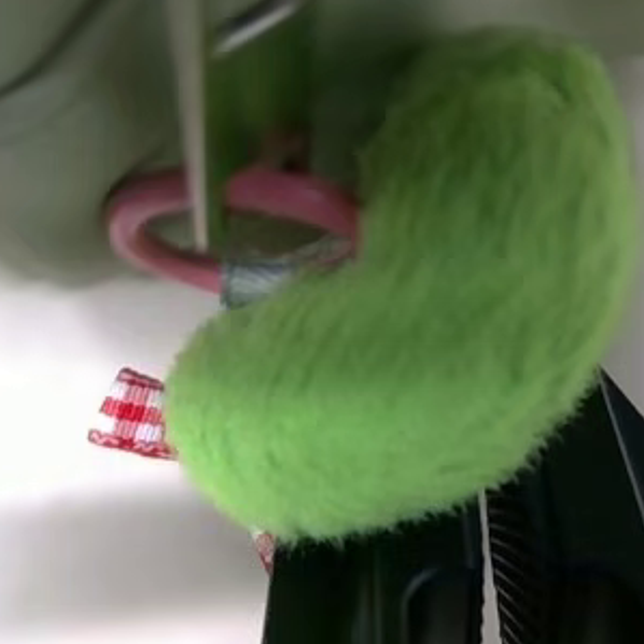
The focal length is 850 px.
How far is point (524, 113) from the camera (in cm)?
6.1
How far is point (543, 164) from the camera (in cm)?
6.0
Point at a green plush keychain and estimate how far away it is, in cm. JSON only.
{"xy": [358, 401], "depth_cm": 5.9}
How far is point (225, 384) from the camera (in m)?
0.063
